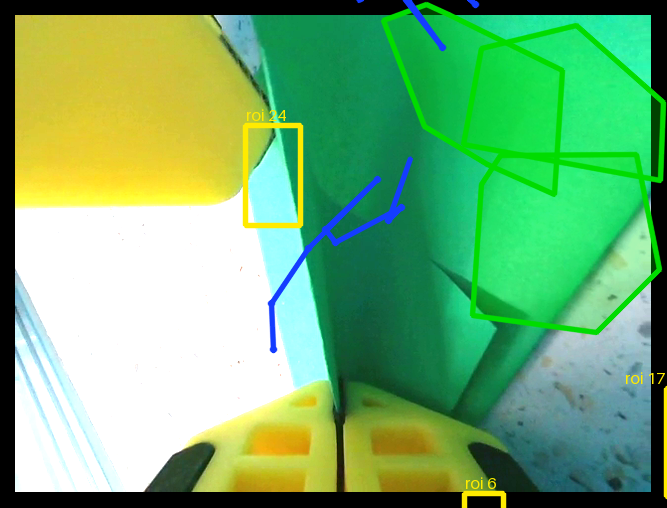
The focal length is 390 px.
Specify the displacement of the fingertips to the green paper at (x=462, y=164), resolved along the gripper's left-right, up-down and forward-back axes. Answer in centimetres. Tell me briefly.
I'd say 2.3 cm right, 5.5 cm up and 0.6 cm forward.
